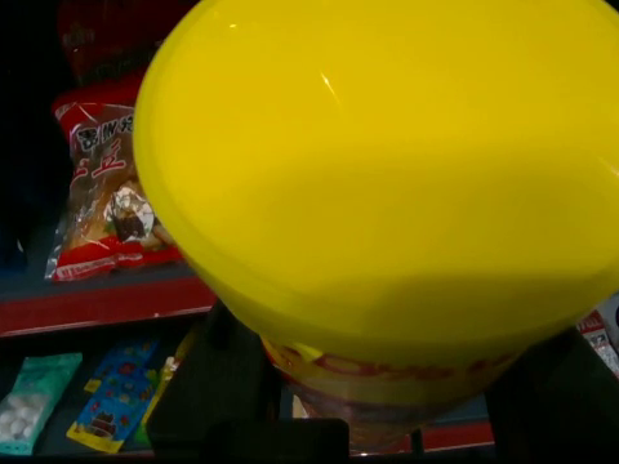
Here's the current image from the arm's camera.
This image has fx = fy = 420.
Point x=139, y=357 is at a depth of 90.2 cm.
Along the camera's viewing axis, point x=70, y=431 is 82.8 cm out.
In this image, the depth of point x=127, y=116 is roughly 54.2 cm.
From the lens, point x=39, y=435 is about 87.2 cm away.
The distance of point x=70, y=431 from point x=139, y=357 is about 17.0 cm.
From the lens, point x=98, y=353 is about 96.9 cm away.
